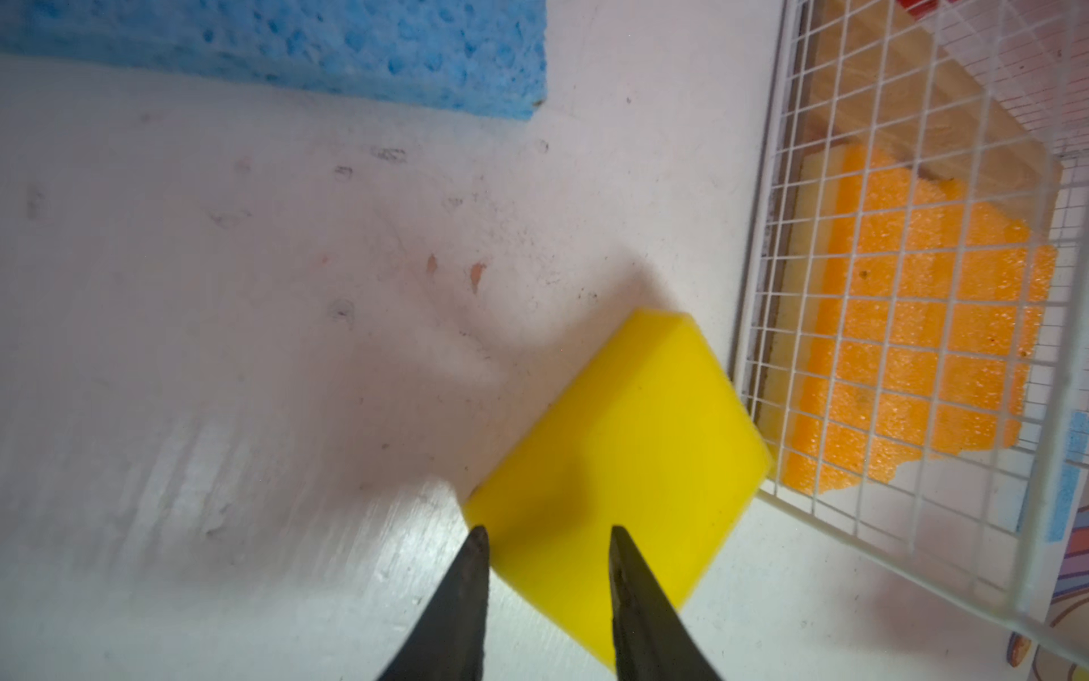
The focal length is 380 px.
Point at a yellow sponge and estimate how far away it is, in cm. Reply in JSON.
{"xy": [644, 452], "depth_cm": 10.7}
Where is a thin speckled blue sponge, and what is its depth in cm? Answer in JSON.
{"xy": [433, 53], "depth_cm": 8.4}
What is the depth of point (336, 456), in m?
0.098
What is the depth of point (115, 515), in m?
0.081
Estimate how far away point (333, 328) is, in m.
0.094
